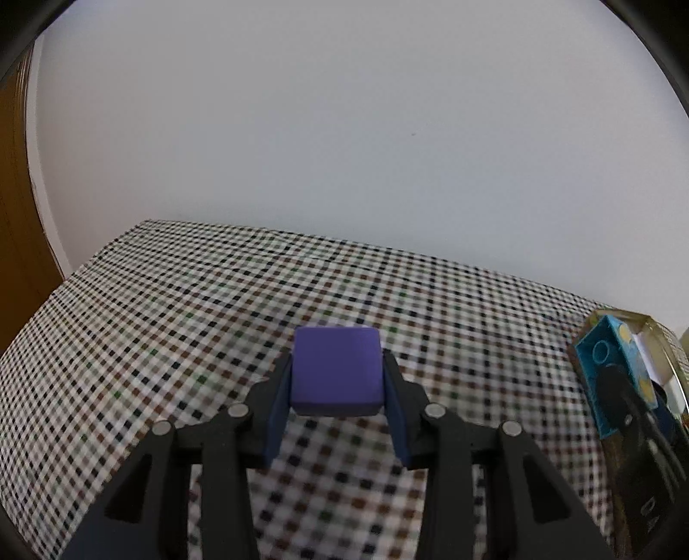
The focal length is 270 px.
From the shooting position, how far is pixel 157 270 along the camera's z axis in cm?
26.2

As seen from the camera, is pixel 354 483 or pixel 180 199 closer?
pixel 354 483

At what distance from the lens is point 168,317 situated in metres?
0.206

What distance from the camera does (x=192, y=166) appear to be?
33.5 centimetres

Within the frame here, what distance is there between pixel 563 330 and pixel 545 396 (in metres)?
0.115

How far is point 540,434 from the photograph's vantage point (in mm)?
132

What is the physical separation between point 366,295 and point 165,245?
28.8cm

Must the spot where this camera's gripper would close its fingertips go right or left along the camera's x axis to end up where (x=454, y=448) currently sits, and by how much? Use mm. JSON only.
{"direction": "right", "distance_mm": 30}

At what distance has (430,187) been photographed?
10.93 inches

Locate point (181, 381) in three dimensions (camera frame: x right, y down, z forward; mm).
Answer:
(-115, 64, 159)

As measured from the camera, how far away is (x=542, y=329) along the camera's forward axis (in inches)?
8.64

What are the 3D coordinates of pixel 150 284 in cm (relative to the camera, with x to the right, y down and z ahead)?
(-21.1, -1.0, 24.1)

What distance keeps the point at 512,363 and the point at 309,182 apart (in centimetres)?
30.4

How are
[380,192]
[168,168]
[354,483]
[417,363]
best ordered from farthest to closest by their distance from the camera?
1. [168,168]
2. [380,192]
3. [417,363]
4. [354,483]

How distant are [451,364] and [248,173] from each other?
338 mm

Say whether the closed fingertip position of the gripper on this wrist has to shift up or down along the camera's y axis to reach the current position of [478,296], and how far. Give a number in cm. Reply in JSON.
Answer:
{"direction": "up", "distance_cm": 3.1}

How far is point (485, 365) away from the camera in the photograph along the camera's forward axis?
0.186 m

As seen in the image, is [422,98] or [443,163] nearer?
[422,98]

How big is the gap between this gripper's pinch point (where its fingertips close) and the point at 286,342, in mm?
78

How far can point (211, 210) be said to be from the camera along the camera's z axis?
373 mm

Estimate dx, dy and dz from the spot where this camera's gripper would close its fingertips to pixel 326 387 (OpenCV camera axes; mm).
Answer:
(-5, 2, -32)

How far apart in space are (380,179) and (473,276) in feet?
0.523

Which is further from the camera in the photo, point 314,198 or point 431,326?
point 314,198

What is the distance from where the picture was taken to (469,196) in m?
0.269

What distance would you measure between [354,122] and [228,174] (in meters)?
0.196

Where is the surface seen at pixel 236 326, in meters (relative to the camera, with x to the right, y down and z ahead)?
(-0.085, 0.028, 0.206)

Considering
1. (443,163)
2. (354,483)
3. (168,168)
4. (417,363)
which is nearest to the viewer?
(354,483)
